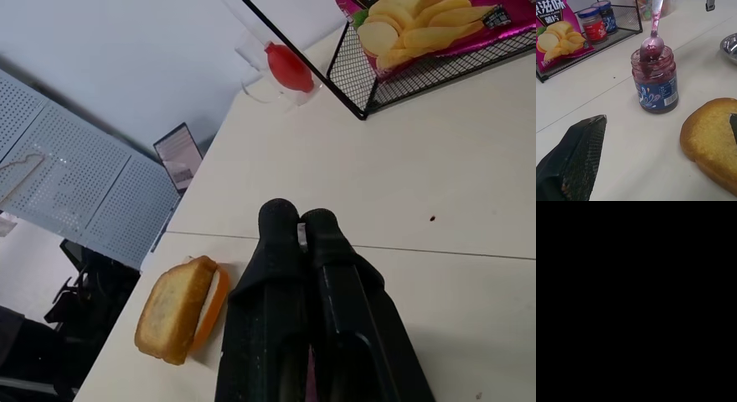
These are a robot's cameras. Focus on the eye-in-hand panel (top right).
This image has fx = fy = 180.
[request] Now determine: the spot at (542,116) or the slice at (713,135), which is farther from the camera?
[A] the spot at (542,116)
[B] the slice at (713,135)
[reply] A
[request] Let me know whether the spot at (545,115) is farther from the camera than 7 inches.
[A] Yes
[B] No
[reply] A
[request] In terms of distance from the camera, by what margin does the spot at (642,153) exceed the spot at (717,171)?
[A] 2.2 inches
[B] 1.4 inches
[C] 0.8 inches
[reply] A
